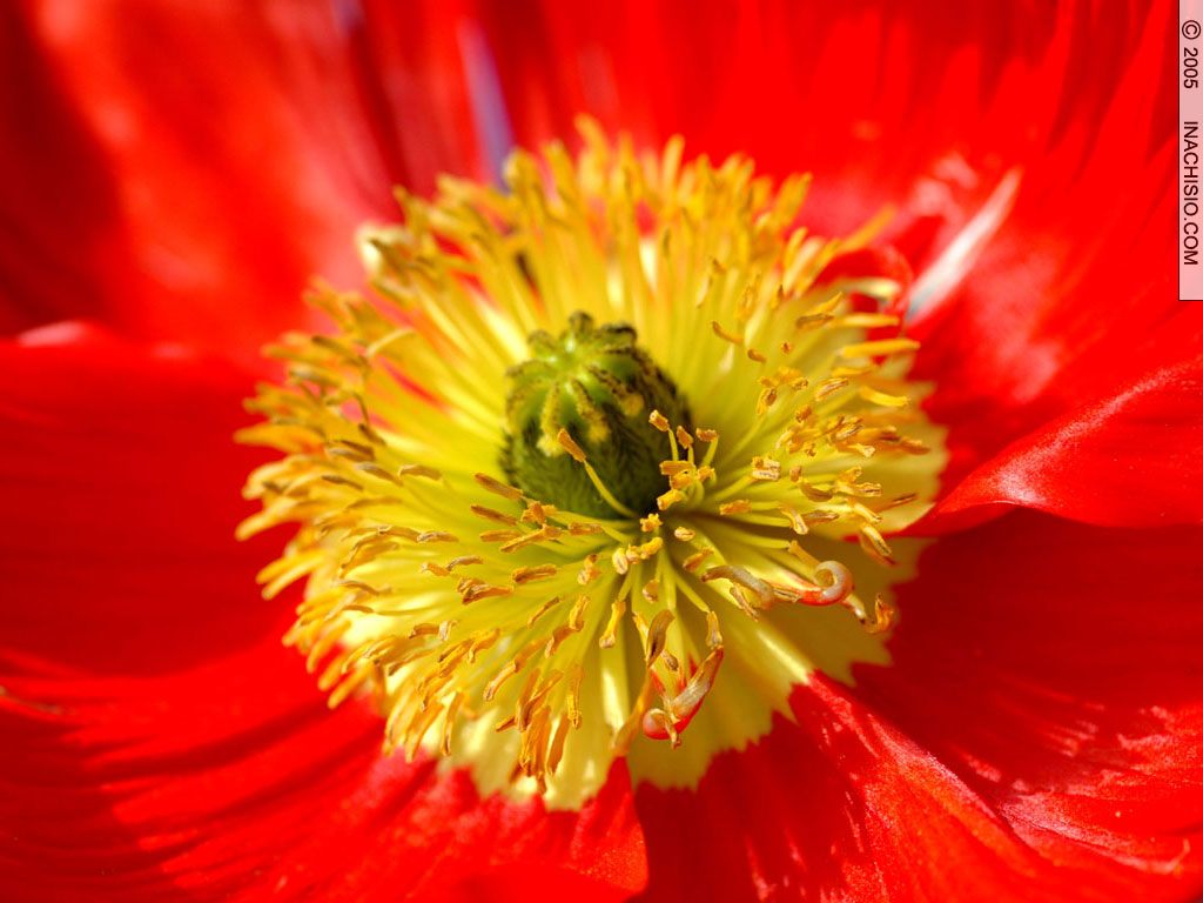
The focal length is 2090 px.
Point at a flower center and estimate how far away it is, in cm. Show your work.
Pixel: (597, 470)
Edge pixels: (294, 644), (895, 293)
Size in pixels = √((895 - 294)² + (644 - 293)²) = 696 px
Physical size ≈ 3.7 cm
Distance = focal length · physical size / size in pixels = 2090 · 3.7 / 696 = 11.1 cm
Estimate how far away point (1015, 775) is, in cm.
9.9
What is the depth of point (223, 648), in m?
0.118
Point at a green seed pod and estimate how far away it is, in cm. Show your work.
Pixel: (591, 415)
Edge pixels: (579, 312), (600, 516)
Size in pixels = √((600 - 579)² + (516 - 312)²) = 205 px
Physical size ≈ 1.1 cm
Distance = focal length · physical size / size in pixels = 2090 · 1.1 / 205 = 11.2 cm
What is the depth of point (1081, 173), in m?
0.110
